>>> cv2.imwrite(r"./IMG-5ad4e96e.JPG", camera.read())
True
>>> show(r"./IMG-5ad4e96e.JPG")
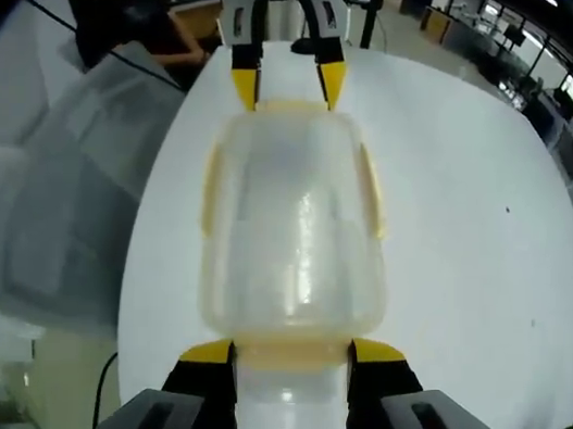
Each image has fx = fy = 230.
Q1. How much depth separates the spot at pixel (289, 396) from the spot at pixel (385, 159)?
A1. approximately 0.129 m

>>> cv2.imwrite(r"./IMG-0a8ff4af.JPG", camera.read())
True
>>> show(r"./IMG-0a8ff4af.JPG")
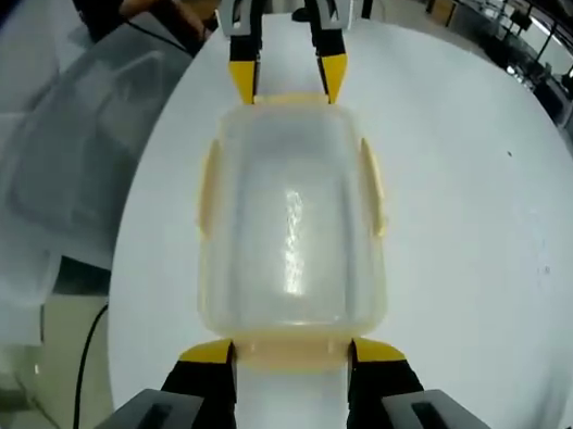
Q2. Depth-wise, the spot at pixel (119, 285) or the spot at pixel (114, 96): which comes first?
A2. the spot at pixel (119, 285)

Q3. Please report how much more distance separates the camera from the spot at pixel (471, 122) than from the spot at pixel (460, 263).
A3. approximately 0.088 m

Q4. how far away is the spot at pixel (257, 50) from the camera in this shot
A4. approximately 0.146 m

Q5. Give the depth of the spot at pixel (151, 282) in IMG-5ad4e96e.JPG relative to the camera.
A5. approximately 0.217 m

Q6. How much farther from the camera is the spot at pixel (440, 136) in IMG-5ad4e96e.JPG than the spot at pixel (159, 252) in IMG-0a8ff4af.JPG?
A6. 0.126 m

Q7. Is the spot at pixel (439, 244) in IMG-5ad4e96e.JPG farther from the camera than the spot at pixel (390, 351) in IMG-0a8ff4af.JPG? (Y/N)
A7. Y

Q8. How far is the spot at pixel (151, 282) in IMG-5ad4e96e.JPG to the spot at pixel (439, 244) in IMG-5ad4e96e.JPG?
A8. approximately 0.346 m

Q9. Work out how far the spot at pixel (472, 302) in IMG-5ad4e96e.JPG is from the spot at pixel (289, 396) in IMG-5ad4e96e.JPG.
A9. approximately 0.246 m

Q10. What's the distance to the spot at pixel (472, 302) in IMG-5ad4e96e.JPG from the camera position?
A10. approximately 0.204 m

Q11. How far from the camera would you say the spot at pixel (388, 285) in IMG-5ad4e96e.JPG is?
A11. approximately 0.219 m

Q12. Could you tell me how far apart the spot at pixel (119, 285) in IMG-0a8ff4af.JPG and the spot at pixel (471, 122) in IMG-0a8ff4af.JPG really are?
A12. approximately 0.562 m

